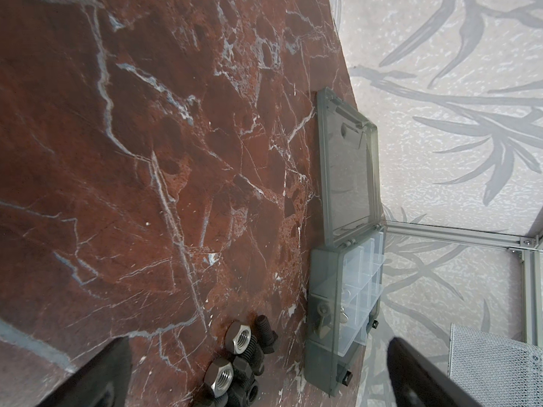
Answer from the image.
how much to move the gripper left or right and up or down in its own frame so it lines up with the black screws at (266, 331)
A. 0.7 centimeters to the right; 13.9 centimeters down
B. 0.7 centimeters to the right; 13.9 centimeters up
A

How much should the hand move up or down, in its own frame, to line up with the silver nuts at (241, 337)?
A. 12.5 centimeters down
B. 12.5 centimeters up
A

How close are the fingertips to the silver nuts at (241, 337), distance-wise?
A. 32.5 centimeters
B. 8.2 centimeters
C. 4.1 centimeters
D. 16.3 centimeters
D

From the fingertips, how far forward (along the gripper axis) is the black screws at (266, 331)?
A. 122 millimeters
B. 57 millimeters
A

